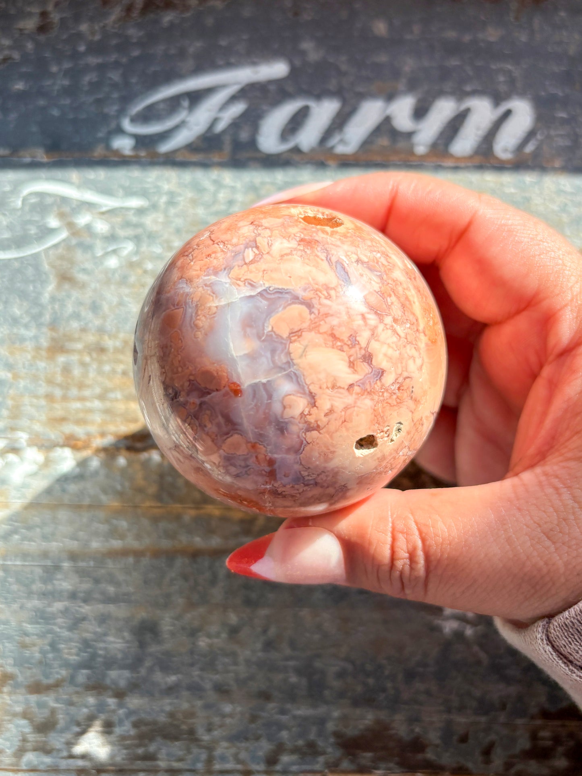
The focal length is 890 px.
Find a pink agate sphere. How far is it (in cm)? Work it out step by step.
Position in the image: (289, 361)
Edge pixels: (140, 314), (438, 405)
Span in the image = sqrt((438 - 140)^2 + (405 - 314)^2) = 312 px
Physical span: about 6.4 cm
Depth = focal length * physical span / span in the image = 890 * 6.4 / 312 = 18.3 cm
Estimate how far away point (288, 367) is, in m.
0.176
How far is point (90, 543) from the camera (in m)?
0.254
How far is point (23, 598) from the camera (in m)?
0.252
